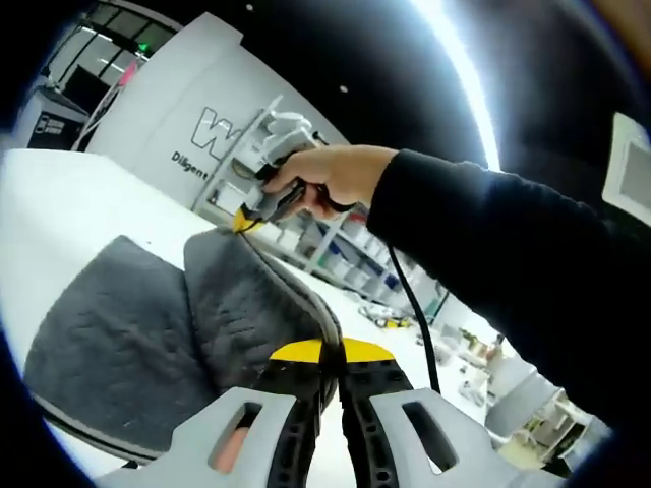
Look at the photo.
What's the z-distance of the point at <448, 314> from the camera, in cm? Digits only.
482.7
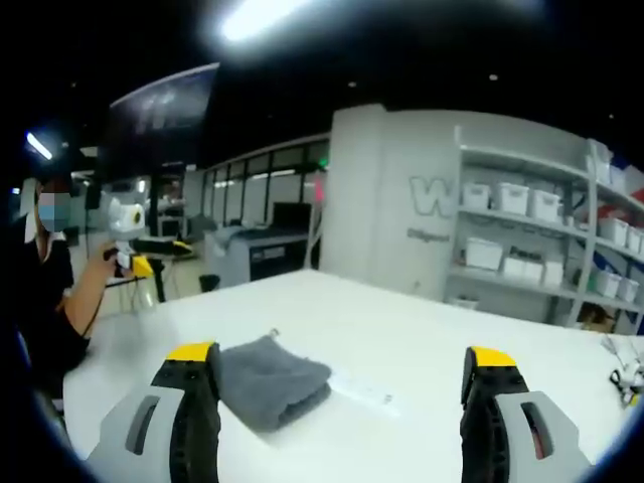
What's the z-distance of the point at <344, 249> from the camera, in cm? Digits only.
288.8
